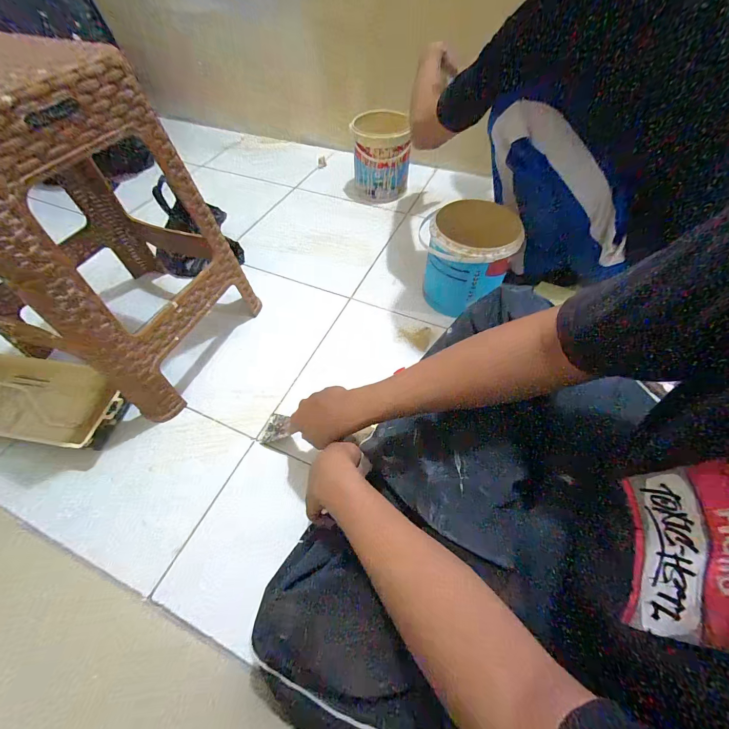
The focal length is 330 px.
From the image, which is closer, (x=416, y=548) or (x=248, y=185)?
(x=416, y=548)

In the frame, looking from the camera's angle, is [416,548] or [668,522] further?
[416,548]

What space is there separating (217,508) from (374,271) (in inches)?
25.49

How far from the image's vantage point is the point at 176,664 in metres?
0.40

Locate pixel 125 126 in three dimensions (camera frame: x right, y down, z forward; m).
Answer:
(-0.319, -0.318, 0.441)

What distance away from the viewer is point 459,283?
2.293ft

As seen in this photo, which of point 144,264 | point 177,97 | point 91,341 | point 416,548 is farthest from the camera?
point 177,97

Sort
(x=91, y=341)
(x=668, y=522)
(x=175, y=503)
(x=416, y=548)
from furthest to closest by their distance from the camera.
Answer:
(x=175, y=503)
(x=91, y=341)
(x=416, y=548)
(x=668, y=522)

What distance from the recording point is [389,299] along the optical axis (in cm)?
81.9

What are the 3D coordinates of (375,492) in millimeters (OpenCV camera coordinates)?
(12, 143, 368)

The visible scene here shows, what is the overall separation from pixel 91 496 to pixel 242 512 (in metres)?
0.26

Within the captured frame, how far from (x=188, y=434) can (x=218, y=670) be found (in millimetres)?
354

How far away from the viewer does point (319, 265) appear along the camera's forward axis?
0.91m

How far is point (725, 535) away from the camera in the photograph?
0.22 metres

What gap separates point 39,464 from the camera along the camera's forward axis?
1.849 ft

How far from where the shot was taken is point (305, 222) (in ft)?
3.28

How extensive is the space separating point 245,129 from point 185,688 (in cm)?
170.6

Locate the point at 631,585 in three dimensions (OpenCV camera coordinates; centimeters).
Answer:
(20.5, 16.9, 25.3)

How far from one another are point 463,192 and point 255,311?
0.76 meters

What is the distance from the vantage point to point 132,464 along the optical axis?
57.8 centimetres

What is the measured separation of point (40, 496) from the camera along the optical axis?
544mm

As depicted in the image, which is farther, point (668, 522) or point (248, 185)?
point (248, 185)

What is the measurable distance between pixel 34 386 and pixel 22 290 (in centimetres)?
36.8
